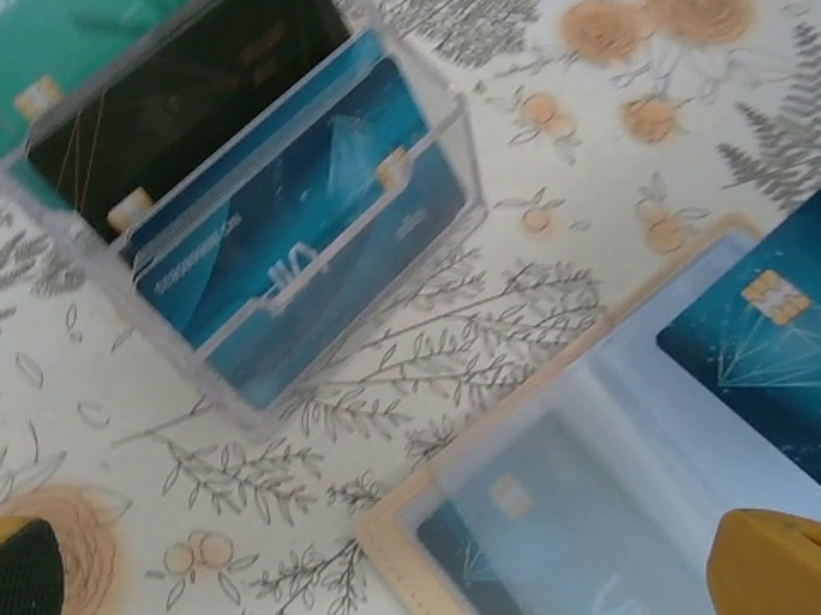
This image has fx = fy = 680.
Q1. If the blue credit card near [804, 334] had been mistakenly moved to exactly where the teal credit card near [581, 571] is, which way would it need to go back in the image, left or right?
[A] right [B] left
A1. A

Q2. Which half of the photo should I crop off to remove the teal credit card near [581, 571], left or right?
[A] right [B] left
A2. A

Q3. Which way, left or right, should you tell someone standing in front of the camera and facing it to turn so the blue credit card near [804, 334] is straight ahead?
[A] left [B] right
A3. A

